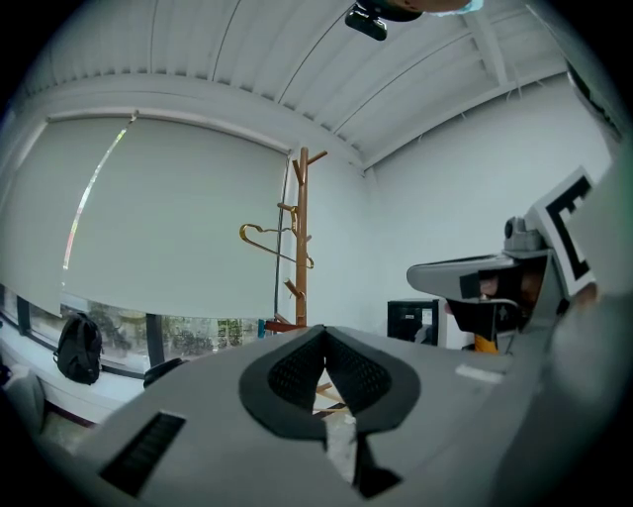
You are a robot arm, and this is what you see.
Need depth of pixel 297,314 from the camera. 0.429 m from the camera.
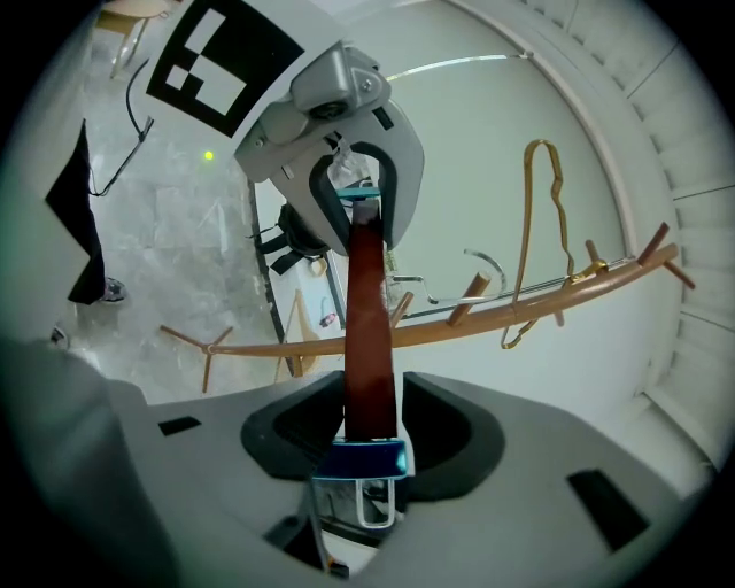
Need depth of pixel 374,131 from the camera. 0.079 m from the camera.
